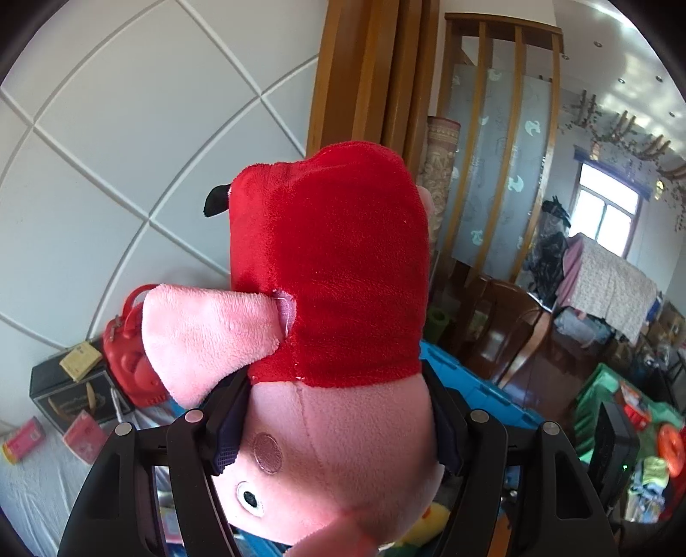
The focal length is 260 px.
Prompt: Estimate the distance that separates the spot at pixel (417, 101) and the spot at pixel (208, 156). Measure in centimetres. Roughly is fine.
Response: 73

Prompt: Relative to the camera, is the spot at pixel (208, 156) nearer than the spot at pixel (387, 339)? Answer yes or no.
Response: no

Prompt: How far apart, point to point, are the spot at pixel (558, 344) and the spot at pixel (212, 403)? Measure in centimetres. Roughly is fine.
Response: 374

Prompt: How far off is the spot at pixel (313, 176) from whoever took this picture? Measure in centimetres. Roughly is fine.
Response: 10

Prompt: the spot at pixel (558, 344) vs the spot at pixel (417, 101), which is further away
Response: spot at pixel (558, 344)

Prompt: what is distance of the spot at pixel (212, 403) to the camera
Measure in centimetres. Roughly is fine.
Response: 8

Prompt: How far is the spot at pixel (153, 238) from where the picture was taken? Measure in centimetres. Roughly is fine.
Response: 52

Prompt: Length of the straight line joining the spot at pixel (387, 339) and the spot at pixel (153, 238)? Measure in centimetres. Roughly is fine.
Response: 65

